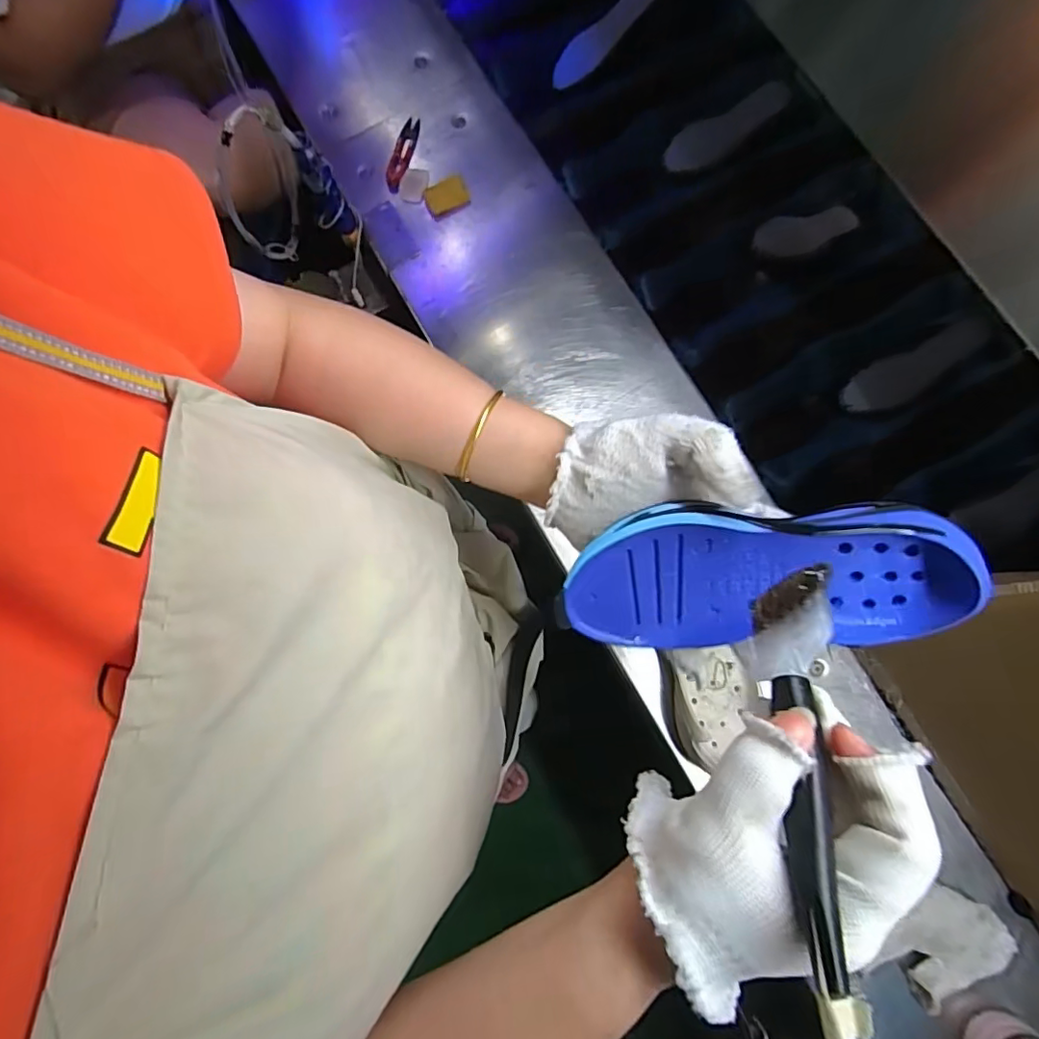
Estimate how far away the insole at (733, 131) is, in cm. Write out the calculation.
Endpoints: (663, 164), (790, 96)
True size ≈ 18.9 cm
Size in pixels = √((790 - 663)² + (164 - 96)²) = 144 px
Focal length ≈ 550 px
Distance = focal length · true size / size in pixels = 550 · 18.9 / 144 = 72.2 cm
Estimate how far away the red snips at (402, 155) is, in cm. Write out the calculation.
Endpoints: (414, 118), (390, 192)
True size ≈ 9.9 cm
Size in pixels = √((414 - 390)² + (192 - 118)²) = 78 px
Distance = focal length · true size / size in pixels = 550 · 9.9 / 78 = 69.8 cm
